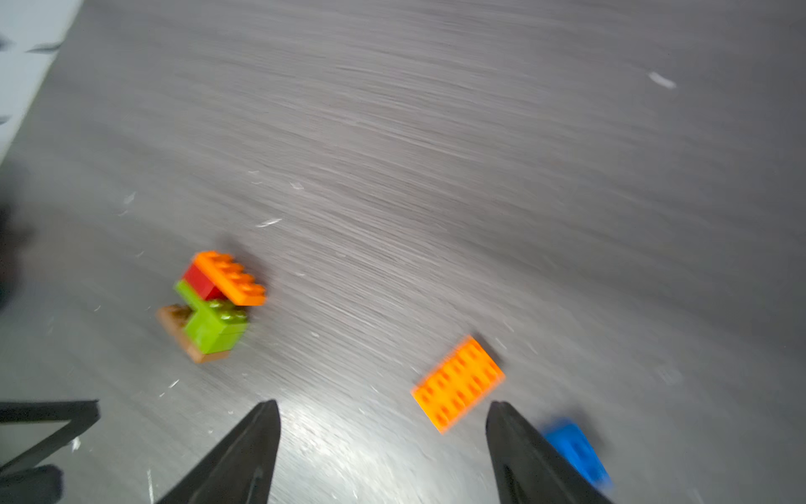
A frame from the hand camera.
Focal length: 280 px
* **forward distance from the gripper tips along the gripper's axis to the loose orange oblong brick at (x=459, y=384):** 8.7 centimeters.
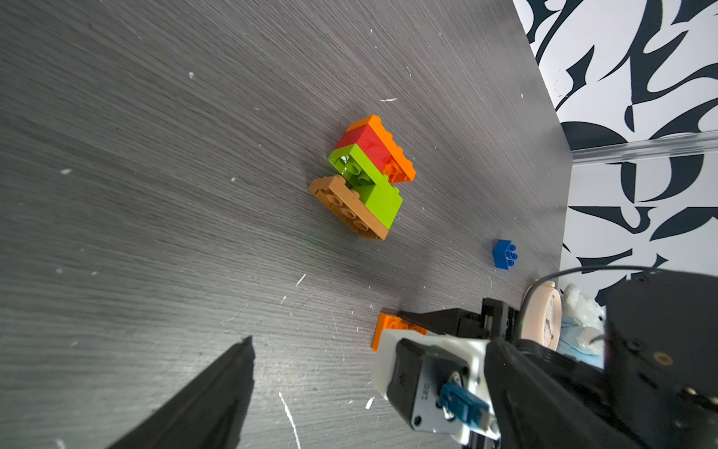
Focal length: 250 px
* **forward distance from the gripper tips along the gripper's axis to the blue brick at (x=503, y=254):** 25.7 centimeters.
